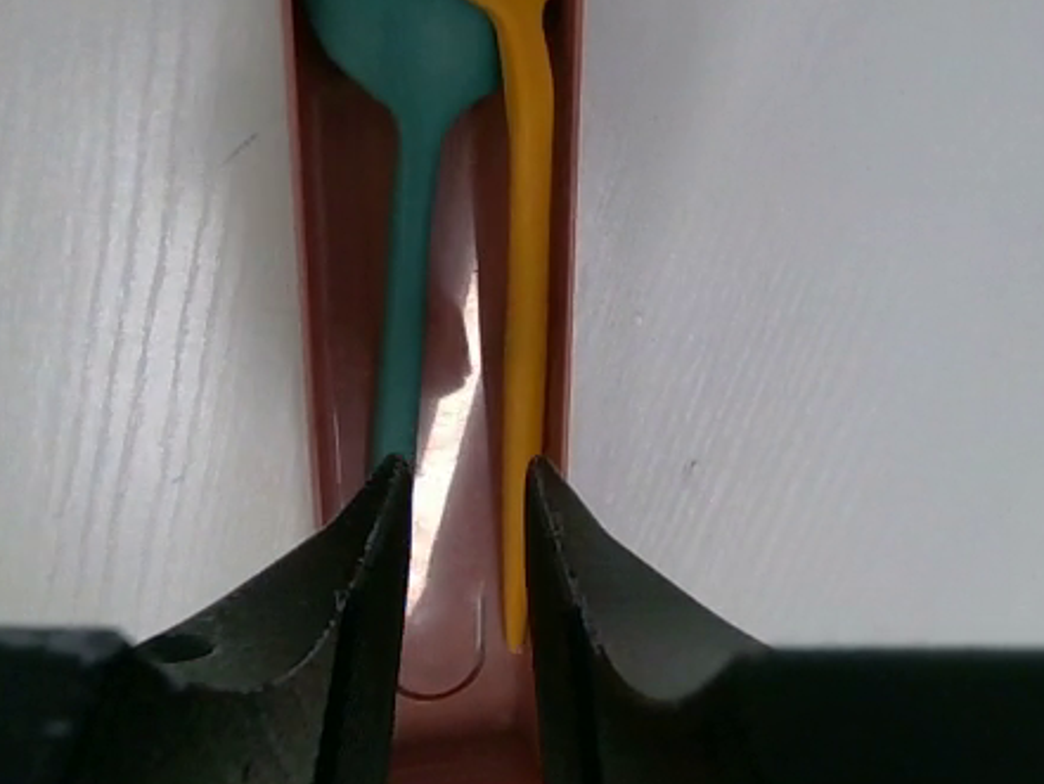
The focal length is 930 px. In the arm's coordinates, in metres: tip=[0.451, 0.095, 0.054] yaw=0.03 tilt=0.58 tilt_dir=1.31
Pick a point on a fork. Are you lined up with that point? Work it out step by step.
Fork: at (529, 219)
Where the gripper would land: (436, 399)
Error right in the image ≈ 0.014 m
Error up in the image ≈ 0.038 m
Image right, in the arm's axes = (cos(yaw), sin(yaw)) = (cos(0.03), sin(0.03)) = (1.000, 0.030)
Image up, in the arm's axes = (-sin(yaw), cos(yaw)) = (-0.030, 1.000)
Move = error right × image right + error up × image up = 0.014 × (1.000, 0.030) + 0.038 × (-0.030, 1.000) = (0.013, 0.038) m
Goal = tip + move = (0.451, 0.095) + (0.013, 0.038) = (0.464, 0.133) m
Distance to move = √(0.013² + 0.038²) = 0.040 m
Lined up (within 0.02 m)? 0.040 ≥ 0.02, so no
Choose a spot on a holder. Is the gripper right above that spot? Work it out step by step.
Holder: at (332, 313)
Where the gripper would land: (436, 399)
Error right in the image ≈ -0.019 m
Error up in the image ≈ 0.018 m
Image right, in the arm's axes = (cos(yaw), sin(yaw)) = (cos(0.03), sin(0.03)) = (1.000, 0.030)
Image up, in the arm's axes = (-sin(yaw), cos(yaw)) = (-0.030, 1.000)
Move = error right × image right + error up × image up = -0.019 × (1.000, 0.030) + 0.018 × (-0.030, 1.000) = (-0.020, 0.017) m
Goal = tip + move = (0.451, 0.095) + (-0.020, 0.017) = (0.431, 0.112) m
Distance to move = √((-0.020)² + 0.017²) = 0.026 m
Lined up (within 0.02 m)? 0.026 ≥ 0.02, so no
